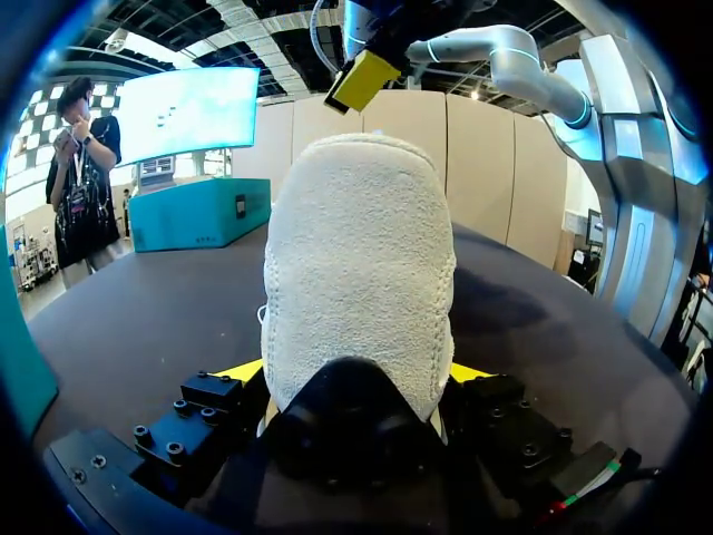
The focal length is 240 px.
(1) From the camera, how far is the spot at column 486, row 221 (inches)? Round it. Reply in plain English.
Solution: Relative to the camera, the spot at column 486, row 221 sits at a depth of 84 inches.
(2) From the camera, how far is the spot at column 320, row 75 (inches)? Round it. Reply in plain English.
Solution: Relative to the camera, the spot at column 320, row 75 sits at a depth of 158 inches.
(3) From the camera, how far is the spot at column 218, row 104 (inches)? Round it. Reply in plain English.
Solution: Relative to the camera, the spot at column 218, row 104 sits at a depth of 42 inches.
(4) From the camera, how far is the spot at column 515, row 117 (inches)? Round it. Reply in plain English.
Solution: Relative to the camera, the spot at column 515, row 117 sits at a depth of 65 inches.
